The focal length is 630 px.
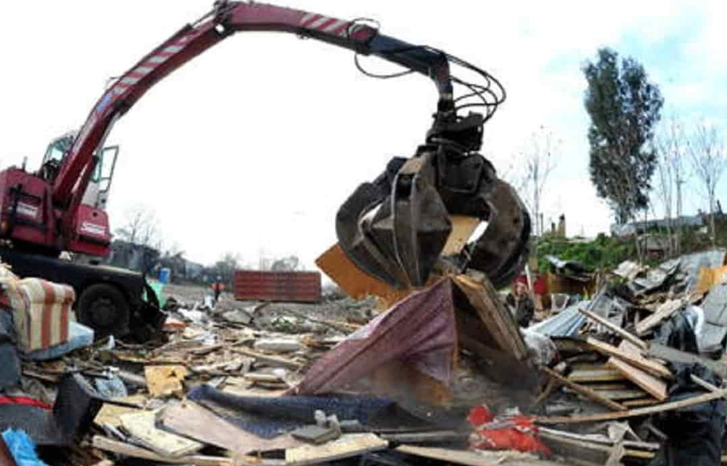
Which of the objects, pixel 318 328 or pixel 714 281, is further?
pixel 714 281

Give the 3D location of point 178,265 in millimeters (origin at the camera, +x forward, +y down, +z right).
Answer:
(31795, 1634, -9413)

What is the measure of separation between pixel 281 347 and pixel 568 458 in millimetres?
3959

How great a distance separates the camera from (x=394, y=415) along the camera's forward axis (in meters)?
4.67

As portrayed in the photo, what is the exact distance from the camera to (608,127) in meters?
31.5

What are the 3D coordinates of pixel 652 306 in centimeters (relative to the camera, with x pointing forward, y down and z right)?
(1279, 148, 583)

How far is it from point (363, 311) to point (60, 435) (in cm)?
1309

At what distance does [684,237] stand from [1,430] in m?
24.9

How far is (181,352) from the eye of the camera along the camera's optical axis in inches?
321

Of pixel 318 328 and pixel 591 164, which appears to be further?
pixel 591 164

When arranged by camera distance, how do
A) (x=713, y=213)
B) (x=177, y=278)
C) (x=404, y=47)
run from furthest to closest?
(x=177, y=278)
(x=713, y=213)
(x=404, y=47)

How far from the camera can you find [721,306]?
1143 cm

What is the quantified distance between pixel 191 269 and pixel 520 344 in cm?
2884

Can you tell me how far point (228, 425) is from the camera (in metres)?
4.56

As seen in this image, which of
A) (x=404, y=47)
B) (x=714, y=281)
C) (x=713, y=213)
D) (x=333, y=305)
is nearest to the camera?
(x=404, y=47)

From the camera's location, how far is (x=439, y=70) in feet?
17.7

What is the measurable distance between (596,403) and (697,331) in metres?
6.27

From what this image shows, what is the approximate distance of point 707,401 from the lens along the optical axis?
4.33 m

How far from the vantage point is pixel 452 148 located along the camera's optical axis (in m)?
4.24

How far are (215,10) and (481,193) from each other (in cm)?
496

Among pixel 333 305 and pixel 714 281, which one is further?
pixel 333 305

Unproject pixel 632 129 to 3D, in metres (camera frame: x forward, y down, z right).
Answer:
(30.74, -5.00, 13.01)

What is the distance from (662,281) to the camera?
16.3 meters
